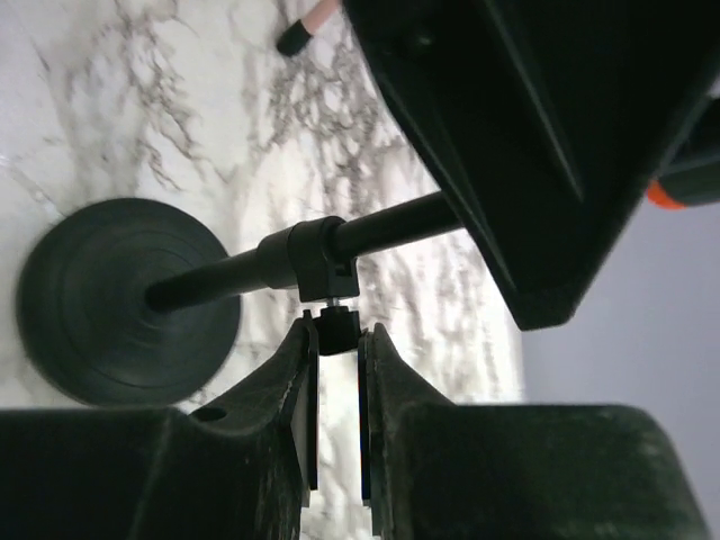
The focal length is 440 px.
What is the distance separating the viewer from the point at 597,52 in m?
0.077

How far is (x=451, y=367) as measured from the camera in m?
0.481

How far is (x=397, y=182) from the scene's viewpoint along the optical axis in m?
0.458

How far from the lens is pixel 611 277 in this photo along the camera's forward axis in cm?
58.4

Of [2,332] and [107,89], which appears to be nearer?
[2,332]

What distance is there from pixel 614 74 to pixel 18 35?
0.266m

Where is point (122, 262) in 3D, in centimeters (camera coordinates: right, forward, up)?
(-12.2, 22.1, 0.5)

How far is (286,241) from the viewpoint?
0.148 m

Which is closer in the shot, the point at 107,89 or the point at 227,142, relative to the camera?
the point at 107,89

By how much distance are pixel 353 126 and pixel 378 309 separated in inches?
6.85

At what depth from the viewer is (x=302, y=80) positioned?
0.371 metres

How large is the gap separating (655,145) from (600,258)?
2.5cm

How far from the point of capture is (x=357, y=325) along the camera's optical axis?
0.143m

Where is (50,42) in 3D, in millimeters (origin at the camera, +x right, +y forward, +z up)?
(-161, 224, 119)

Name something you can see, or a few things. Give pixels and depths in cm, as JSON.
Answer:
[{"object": "black mic pole", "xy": [225, 276], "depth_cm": 17.8}]

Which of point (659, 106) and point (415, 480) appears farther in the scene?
point (659, 106)

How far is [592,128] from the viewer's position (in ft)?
0.273

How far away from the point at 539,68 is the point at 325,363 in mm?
284
